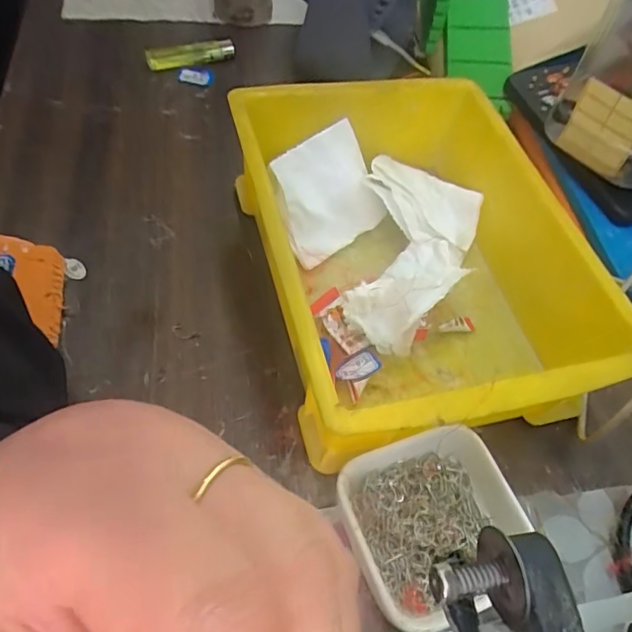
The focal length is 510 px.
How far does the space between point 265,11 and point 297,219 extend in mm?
334

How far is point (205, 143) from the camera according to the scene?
42.9 centimetres

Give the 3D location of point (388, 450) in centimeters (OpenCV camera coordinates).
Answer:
(3.7, 6.8, 25.5)

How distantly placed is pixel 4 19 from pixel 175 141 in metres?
0.299

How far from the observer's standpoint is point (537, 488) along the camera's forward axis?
0.928ft

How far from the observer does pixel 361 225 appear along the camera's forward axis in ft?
1.205

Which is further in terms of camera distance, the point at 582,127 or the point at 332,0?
the point at 332,0

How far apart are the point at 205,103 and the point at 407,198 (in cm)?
20.3

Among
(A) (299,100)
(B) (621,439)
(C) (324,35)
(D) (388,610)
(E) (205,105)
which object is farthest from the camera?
(C) (324,35)

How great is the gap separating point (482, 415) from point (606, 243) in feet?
0.707

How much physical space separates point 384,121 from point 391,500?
26.9 cm

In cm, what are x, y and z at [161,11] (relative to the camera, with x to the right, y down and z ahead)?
(-15.2, -29.8, 52.1)

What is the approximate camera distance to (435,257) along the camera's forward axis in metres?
0.336

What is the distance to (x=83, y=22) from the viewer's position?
1.613ft

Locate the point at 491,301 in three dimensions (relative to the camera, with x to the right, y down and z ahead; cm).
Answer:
(12.3, -1.0, 35.9)

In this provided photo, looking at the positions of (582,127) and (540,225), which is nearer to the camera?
(540,225)

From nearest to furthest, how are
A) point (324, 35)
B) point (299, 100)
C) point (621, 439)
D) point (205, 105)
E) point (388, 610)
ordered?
point (388, 610)
point (621, 439)
point (299, 100)
point (205, 105)
point (324, 35)

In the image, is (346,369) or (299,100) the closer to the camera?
(346,369)

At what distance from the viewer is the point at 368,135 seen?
1.259ft

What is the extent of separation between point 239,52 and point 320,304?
29.7cm

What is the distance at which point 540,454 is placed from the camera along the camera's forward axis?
294 mm

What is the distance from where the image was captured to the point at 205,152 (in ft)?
1.431

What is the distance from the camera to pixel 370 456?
252 millimetres
